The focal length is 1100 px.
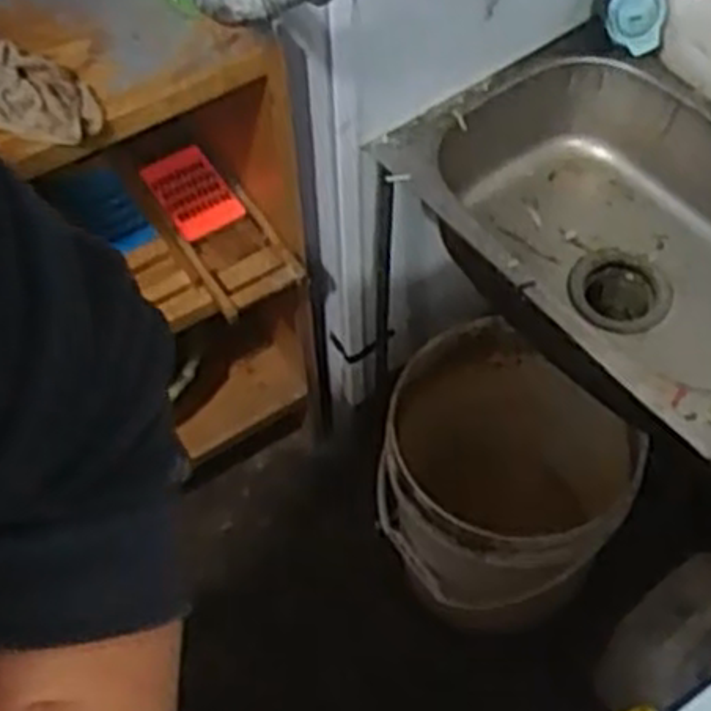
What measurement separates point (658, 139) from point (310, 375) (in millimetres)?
580

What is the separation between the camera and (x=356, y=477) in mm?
1545

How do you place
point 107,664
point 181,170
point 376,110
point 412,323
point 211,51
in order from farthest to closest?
point 412,323 > point 181,170 > point 376,110 > point 211,51 > point 107,664

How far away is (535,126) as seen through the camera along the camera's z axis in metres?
1.197

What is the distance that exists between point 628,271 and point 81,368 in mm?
906

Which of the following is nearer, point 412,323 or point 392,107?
point 392,107

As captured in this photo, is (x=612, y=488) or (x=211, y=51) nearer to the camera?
(x=211, y=51)

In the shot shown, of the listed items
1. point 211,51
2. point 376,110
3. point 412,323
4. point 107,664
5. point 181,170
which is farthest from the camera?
point 412,323

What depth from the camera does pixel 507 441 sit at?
1.450 m

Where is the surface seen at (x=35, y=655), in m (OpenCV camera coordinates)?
(-0.114, 0.107, 0.399)

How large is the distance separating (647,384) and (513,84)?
403 millimetres

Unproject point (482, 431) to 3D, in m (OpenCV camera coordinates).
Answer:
(0.168, 0.101, 1.445)

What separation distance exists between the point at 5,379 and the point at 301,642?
126.6 cm

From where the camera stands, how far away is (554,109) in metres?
1.203

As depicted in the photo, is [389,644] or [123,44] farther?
[389,644]

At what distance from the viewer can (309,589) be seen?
1556mm

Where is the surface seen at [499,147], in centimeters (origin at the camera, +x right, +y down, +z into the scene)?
(15.4, -22.3, 116.6)

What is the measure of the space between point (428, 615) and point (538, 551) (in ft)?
1.188

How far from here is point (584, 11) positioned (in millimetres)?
1164

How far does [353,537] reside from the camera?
1551 millimetres

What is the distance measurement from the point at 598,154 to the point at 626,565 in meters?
0.537

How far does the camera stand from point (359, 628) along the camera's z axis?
1.536 metres

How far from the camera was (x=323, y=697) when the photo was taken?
1525mm
